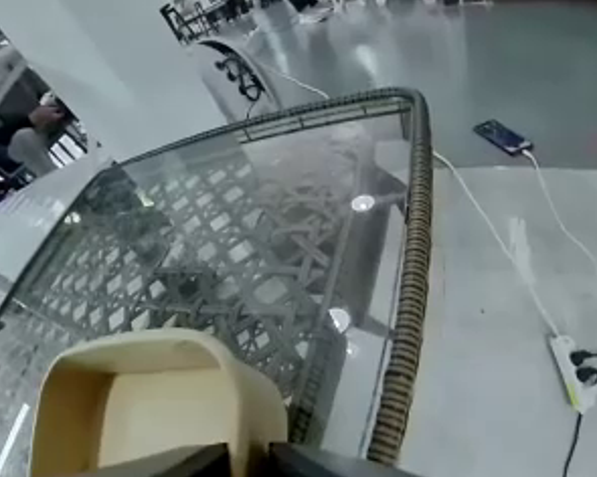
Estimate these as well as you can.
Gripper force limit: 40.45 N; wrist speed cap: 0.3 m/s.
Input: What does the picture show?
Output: A tilted view of a glass-topped table with a woven edge, a cream-coloured container in front, and a phone and power strip on the floor.
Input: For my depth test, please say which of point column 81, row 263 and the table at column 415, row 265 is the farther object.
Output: point column 81, row 263
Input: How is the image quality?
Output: Slightly blurry and washed out
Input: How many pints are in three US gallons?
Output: There are 24 US pints in three US gallons.
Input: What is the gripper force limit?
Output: 40.45 N
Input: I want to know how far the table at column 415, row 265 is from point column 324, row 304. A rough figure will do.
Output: approx. 6 centimetres
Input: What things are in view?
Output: Glass-topped table, cream container, phone, power strip, cables, seated person
